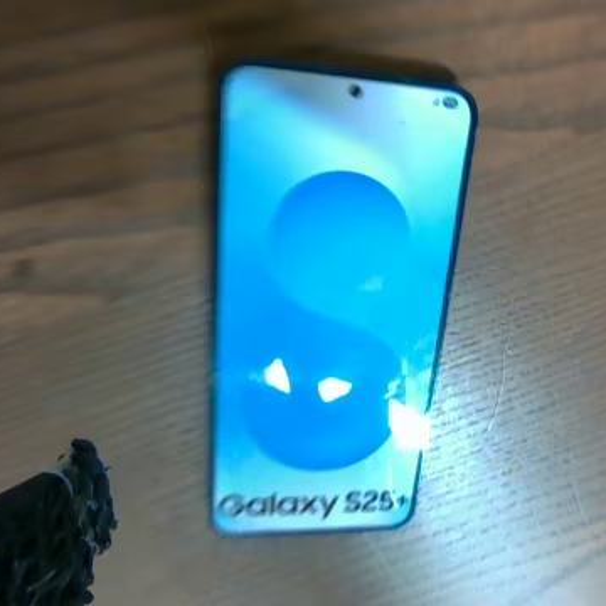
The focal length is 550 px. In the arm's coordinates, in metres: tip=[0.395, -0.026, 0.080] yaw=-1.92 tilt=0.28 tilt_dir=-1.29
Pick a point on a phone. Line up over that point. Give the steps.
Phone: pixel (340, 295)
Spot straight below the gripper: (308, 334)
Error right in the picture ≈ 0.011 m
Error up in the picture ≈ 0.013 m
Picture right, in the arm's axes = (cos(yaw), sin(yaw)) = (cos(-1.92), sin(-1.92)) = (-0.342, -0.940)
Picture up, in the arm's axes = (-sin(yaw), cos(yaw)) = (0.940, -0.342)
Move = error right × picture right + error up × picture up = 0.011 × (-0.342, -0.940) + 0.013 × (0.940, -0.342) = (0.008, -0.015) m
Target = tip + move = (0.395, -0.026) + (0.008, -0.015) = (0.403, -0.041) m
Length of the move = √(0.008² + (-0.015)²) = 0.017 m
Lined up to begin with (within 0.02 m)? 0.017 < 0.02, so yes
